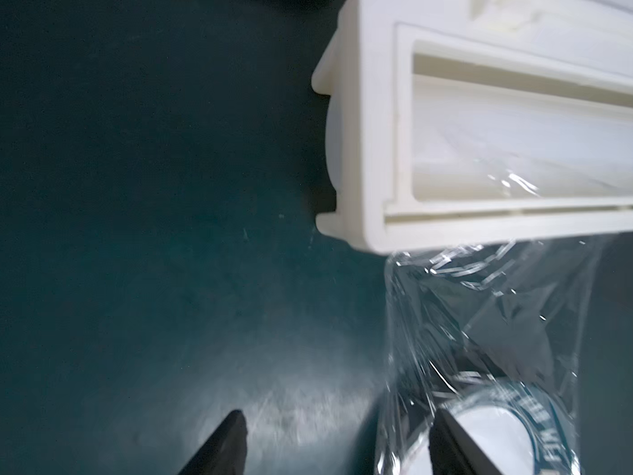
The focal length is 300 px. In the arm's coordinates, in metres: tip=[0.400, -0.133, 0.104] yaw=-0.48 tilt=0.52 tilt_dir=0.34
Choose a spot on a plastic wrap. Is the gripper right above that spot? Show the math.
Plastic wrap: pixel (486, 307)
Spot straight below the gripper: (284, 340)
Gap right in the picture ≈ 0.152 m
Gap up in the picture ≈ 0.006 m
Picture right, in the arm's axes = (cos(yaw), sin(yaw)) = (cos(-0.48), sin(-0.48)) = (0.887, -0.462)
Picture up, in the arm's axes = (-sin(yaw), cos(yaw)) = (0.462, 0.887)
Move = gap right * picture right + gap up * picture up = 0.152 * (0.887, -0.462) + 0.006 * (0.462, 0.887) = (0.138, -0.065) m
Goal = tip + move = (0.400, -0.133) + (0.138, -0.065) = (0.538, -0.198) m
Distance to move = sqrt(0.138^2 + (-0.065)^2) = 0.153 m
Lined up (within 0.02 m)? 0.153 >= 0.02, so no
